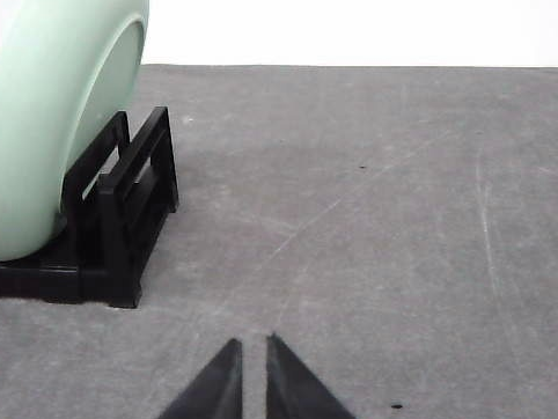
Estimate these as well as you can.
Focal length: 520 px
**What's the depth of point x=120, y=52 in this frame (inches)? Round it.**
11 inches

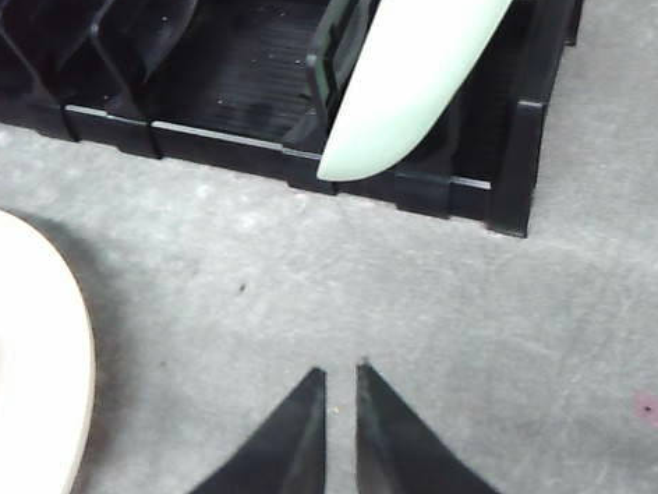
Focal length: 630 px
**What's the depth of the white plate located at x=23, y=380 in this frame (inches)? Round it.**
10 inches

